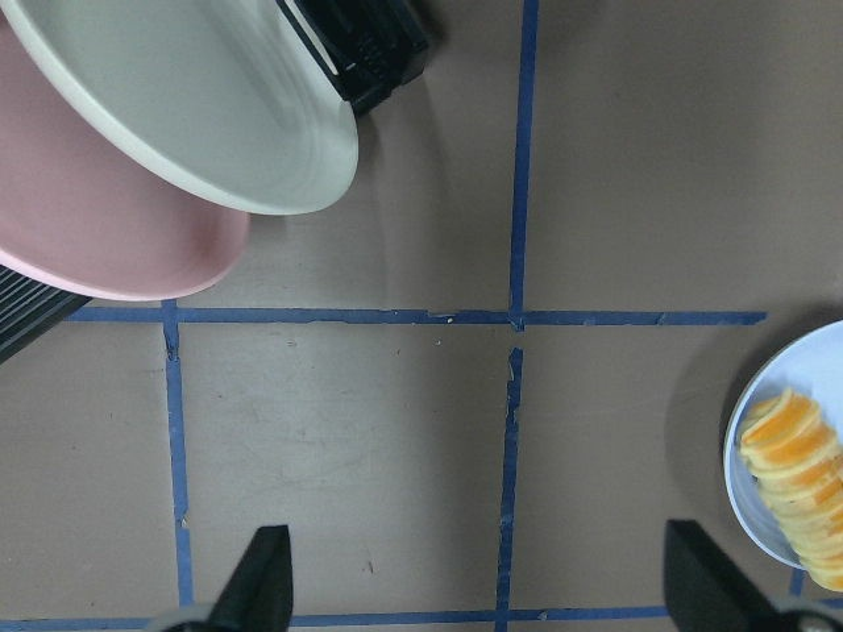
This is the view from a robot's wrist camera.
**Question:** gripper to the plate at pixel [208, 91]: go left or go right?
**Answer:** left

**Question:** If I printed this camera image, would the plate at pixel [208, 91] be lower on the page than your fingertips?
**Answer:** no

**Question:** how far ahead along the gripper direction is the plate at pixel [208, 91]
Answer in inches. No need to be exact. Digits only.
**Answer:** 6

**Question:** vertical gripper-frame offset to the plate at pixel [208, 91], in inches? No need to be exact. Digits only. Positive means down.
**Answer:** -6

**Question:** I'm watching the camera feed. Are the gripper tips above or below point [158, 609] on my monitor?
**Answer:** above

